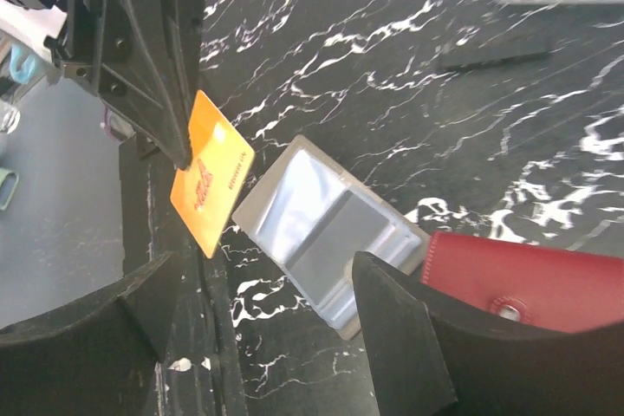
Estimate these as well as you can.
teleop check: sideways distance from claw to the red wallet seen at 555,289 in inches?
right by 6.4 inches
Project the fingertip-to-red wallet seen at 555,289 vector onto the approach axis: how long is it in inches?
around 0.7 inches
